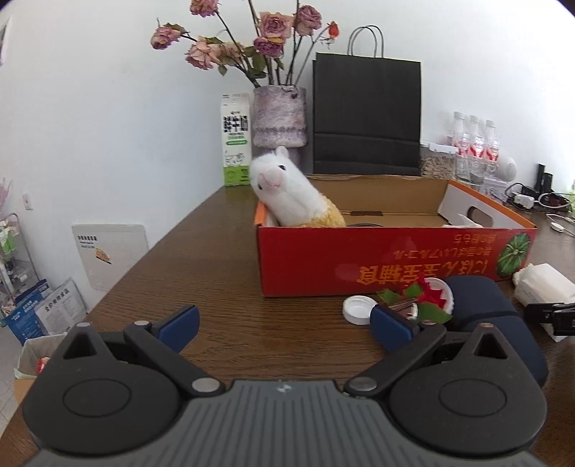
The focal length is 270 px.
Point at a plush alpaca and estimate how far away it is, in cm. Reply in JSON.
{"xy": [278, 182], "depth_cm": 23.8}
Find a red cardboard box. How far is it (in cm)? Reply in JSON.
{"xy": [308, 261], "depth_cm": 22.6}
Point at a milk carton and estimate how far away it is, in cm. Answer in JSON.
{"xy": [236, 132], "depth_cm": 60.5}
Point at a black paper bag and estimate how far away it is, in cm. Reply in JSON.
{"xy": [366, 99], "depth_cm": 53.3}
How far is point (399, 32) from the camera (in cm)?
52.0
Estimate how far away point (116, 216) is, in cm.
85.0
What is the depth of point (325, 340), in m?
0.197
